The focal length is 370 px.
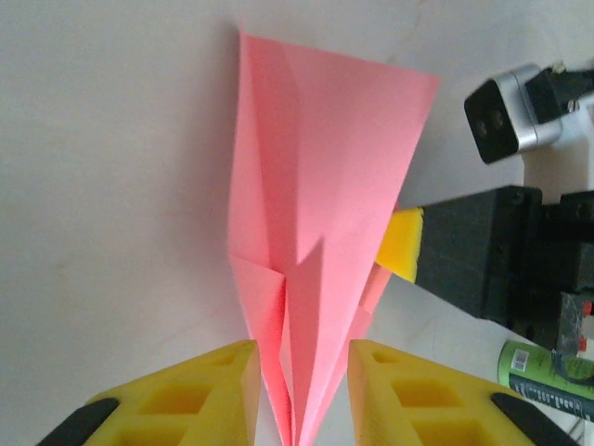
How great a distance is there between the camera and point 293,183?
14.0 cm

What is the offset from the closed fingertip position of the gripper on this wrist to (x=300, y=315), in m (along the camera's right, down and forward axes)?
(-0.001, 0.000, 0.044)

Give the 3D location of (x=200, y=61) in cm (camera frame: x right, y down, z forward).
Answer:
(-3.8, -6.3, 14.3)

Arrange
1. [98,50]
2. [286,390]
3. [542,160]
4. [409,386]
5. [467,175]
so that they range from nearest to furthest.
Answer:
[409,386], [98,50], [286,390], [542,160], [467,175]

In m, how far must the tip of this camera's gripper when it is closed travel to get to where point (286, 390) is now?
0.058

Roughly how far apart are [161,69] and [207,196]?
0.164 feet

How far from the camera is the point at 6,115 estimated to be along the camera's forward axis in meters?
0.105

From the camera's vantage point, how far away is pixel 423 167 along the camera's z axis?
25.0cm

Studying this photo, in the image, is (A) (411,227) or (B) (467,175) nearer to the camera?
(A) (411,227)

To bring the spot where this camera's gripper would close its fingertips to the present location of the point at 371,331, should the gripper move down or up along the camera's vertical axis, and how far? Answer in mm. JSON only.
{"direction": "down", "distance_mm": 31}

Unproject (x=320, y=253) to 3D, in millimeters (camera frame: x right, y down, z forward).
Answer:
(9, 11, 136)

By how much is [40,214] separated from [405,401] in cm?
11.5

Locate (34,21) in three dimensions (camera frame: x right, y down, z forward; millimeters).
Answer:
(-79, -60, 109)

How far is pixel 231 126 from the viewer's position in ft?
0.503

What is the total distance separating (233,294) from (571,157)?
0.172 meters

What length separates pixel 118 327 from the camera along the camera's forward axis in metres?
0.127

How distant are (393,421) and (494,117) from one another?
18.0cm

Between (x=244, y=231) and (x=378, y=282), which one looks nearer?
(x=244, y=231)

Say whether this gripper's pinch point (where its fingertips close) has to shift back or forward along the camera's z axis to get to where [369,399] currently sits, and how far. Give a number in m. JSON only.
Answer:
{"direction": "back", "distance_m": 0.026}

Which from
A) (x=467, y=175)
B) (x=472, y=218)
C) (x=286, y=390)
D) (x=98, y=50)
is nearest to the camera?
(x=98, y=50)

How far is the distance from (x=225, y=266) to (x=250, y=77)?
78 mm

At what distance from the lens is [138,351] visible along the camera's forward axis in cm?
13.2

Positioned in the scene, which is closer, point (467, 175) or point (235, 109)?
point (235, 109)

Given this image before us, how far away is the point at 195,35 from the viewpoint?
5.56 inches

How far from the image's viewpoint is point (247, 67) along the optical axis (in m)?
0.148

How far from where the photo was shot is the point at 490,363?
33.9 centimetres

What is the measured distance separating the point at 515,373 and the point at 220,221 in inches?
12.87
